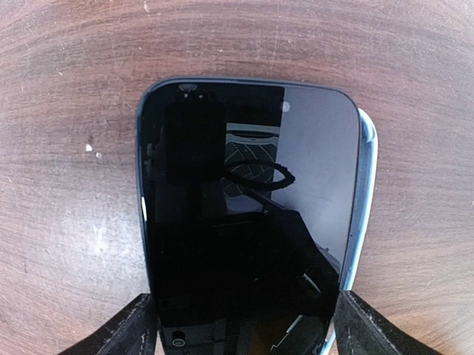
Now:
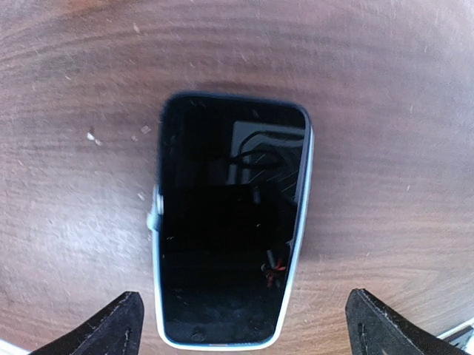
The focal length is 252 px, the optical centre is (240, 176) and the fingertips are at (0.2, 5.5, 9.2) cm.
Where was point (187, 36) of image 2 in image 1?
[212, 13]
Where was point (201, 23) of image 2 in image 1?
out of view
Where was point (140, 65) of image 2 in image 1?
[151, 52]
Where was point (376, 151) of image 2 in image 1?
[445, 160]
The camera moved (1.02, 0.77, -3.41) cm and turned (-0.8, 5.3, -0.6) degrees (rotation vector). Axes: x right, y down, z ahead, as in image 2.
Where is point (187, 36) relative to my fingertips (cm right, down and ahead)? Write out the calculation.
Same point in image 1: (212, 13)
Lens distortion: noticeable, but triangulation still works here
With the camera's turn undone = (212, 13) rotated by (0.8, -5.3, 0.6) degrees = (189, 5)
Disparity in y = 5 - 36 = -31 px
Pixels from centre = 5 - 176 = -171 px
Depth = (focal length × move down - pixels from centre × move ahead) / disparity = (252 × 0.77 - (-171) × (-3.41)) / (-31) = (194.04 - 583.11) / (-31) = -389.07 / (-31) = 12.6 cm
Right of the camera ≈ -3.0 cm
Down from the camera ≈ -8.0 cm
From the fingertips = (right, down, depth) - fingertips = (-3.0, -8.0, 12.6) - (0.2, 5.5, 9.2) = (-3.2, -13.5, 3.4) cm
Between the fingers? no
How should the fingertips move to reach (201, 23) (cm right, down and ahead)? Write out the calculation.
Same point in image 1: out of view, so can't triangulate
Estimated depth ≈ 12.1 cm
Right of the camera ≈ -2.2 cm
Down from the camera ≈ -8.5 cm
From the fingertips = (right, down, depth) - fingertips = (-2.2, -8.5, 12.1) - (0.2, 5.5, 9.2) = (-2.4, -14.0, 2.9) cm
Between the fingers? no
